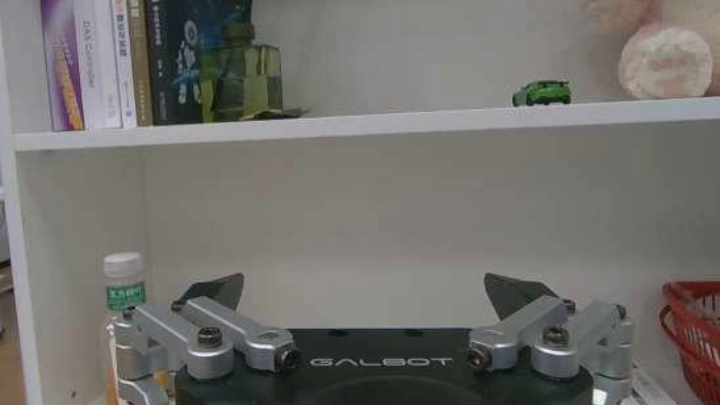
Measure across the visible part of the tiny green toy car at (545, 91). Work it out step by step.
Real span: about 5.6 cm
Edges: (515, 94), (570, 90)
Span in pixels = sqrt((570 - 515)^2 + (94 - 90)^2) = 55 px
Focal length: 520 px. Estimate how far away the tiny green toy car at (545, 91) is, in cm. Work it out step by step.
Distance from the camera = focal length * real span / span in pixels = 520 * 5.6 / 55 = 52.9 cm
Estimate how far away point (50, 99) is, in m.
0.607
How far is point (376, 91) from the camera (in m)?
0.710
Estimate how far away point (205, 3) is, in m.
0.632
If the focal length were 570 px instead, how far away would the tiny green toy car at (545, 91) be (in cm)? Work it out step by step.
Distance from the camera = focal length * real span / span in pixels = 570 * 5.6 / 55 = 58.0 cm
